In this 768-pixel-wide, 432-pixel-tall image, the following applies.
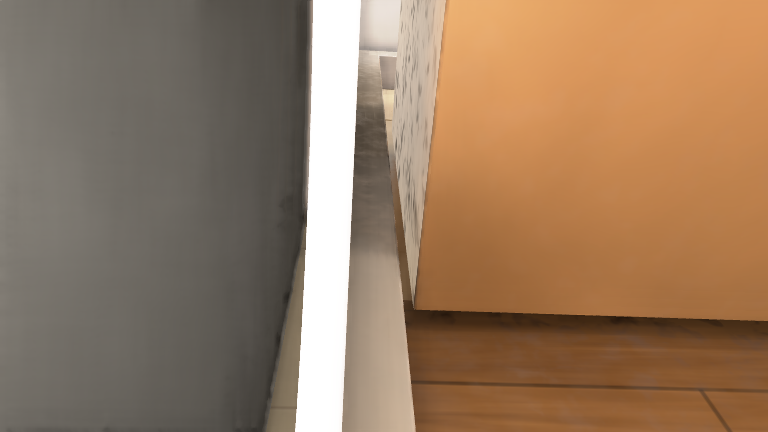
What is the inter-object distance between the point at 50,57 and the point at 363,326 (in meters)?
0.453

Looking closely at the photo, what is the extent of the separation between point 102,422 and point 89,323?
3.8 centimetres

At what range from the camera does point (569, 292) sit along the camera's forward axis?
69.2 cm

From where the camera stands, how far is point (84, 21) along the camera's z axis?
170 millimetres

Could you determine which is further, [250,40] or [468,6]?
[468,6]

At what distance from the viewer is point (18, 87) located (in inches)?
5.43

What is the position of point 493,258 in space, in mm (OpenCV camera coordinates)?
(127, 49, 666)

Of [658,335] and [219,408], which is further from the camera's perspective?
[658,335]

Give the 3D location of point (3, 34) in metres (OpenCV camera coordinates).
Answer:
(-0.087, -0.042, 0.131)

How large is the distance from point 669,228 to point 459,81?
0.304 metres

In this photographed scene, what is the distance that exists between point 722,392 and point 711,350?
7.7cm

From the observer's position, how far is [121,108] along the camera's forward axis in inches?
7.83

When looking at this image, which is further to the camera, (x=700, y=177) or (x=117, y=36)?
(x=700, y=177)

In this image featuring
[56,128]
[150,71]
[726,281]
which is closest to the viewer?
[56,128]

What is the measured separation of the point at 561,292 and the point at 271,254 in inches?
13.76

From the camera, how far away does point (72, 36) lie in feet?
0.535

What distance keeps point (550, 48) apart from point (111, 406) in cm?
49.3

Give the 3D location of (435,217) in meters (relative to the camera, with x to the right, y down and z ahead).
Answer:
(0.057, 0.002, 0.638)

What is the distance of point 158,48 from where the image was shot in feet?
0.765

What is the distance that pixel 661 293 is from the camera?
69.7cm

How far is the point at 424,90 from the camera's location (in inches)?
26.52

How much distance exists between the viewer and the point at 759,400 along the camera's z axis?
0.647 meters

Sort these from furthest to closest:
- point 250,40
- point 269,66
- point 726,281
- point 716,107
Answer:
point 726,281, point 716,107, point 269,66, point 250,40
